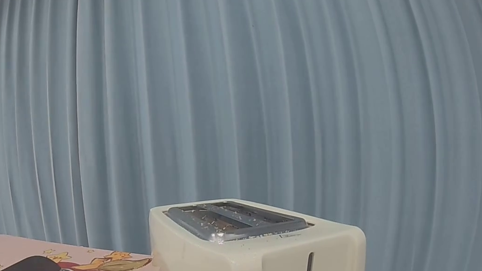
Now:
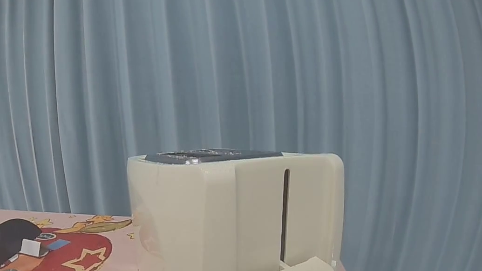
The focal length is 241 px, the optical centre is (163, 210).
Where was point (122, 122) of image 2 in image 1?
[141, 155]
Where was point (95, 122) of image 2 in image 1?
[115, 154]
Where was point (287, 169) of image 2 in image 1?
[311, 252]
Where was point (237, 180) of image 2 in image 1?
[263, 269]
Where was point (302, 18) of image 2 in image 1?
[319, 53]
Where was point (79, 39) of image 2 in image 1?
[101, 72]
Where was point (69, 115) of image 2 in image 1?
[90, 147]
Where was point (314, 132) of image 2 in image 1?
[332, 167]
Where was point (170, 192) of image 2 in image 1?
[197, 269]
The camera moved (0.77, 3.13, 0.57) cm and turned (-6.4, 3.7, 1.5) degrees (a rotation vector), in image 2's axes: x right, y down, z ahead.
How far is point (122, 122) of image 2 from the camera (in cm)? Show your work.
In image 1: (141, 155)
Lens distortion: small
Corrected for the turn = (141, 155) rotated by (6.4, -3.7, -1.5) degrees = (122, 126)
Shift in y = 126 - 122 = 4 px, too small to triangulate
Depth ≈ 112.0 cm
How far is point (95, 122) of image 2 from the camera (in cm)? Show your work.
In image 1: (115, 154)
Lens distortion: too large to triangulate
Depth ≈ 110.9 cm
